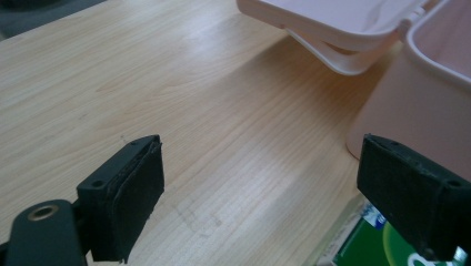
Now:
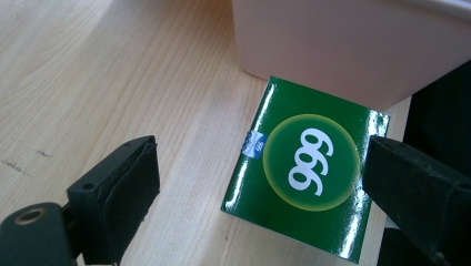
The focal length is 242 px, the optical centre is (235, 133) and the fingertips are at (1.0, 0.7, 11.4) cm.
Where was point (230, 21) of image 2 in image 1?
[345, 106]
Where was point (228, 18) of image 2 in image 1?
[343, 102]
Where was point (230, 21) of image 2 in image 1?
[345, 106]
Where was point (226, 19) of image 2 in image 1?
[341, 102]
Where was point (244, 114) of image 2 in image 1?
[338, 188]
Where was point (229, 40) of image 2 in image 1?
[339, 120]
